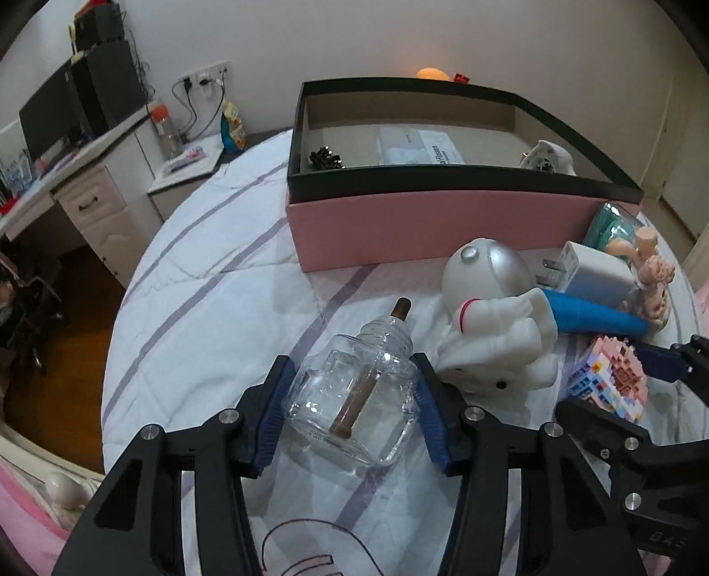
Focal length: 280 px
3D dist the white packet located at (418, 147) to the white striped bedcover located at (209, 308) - 16.6 centimetres
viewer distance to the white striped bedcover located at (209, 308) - 13.6 centimetres
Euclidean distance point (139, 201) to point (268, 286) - 100.6 centimetres
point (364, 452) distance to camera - 8.9 centimetres
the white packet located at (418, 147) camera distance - 17.1 centimetres
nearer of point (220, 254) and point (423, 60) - Point (220, 254)
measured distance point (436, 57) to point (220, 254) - 134.9 centimetres
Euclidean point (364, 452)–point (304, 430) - 2.3 centimetres
